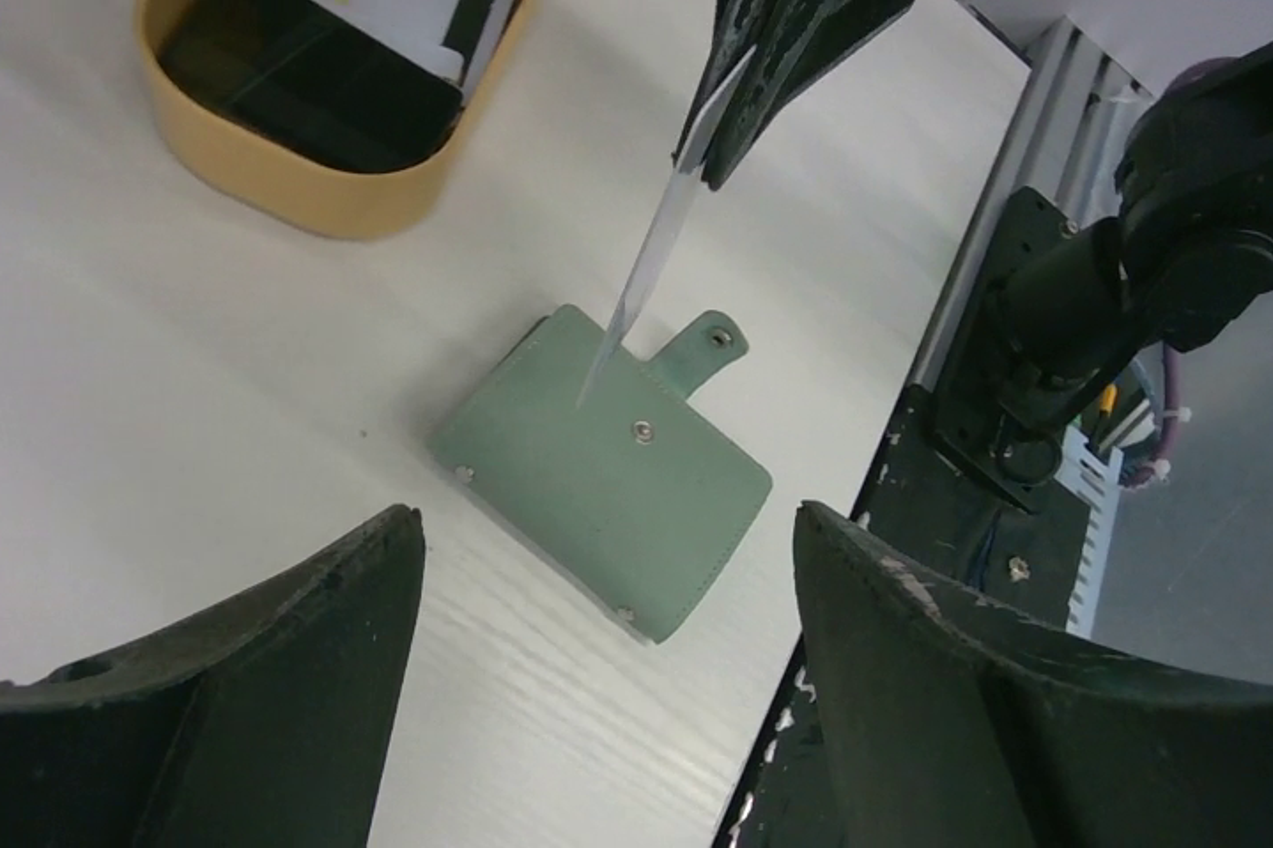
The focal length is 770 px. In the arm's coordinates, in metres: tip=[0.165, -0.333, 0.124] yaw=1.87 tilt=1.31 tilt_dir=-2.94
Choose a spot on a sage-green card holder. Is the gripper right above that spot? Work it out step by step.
Sage-green card holder: at (617, 480)
Spot straight below the gripper: (482, 616)
Error right in the image ≈ 0.040 m
Error up in the image ≈ 0.046 m
Image right, in the arm's axes = (cos(yaw), sin(yaw)) = (cos(1.87), sin(1.87)) = (-0.295, 0.956)
Image up, in the arm's axes = (-sin(yaw), cos(yaw)) = (-0.956, -0.295)
Move = error right × image right + error up × image up = 0.040 × (-0.295, 0.956) + 0.046 × (-0.956, -0.295) = (-0.056, 0.025) m
New position = tip + move = (0.165, -0.333) + (-0.056, 0.025) = (0.109, -0.308) m
Length of the move = √((-0.056)² + 0.025²) = 0.061 m
Lined up (within 0.02 m)? 0.061 ≥ 0.02, so no
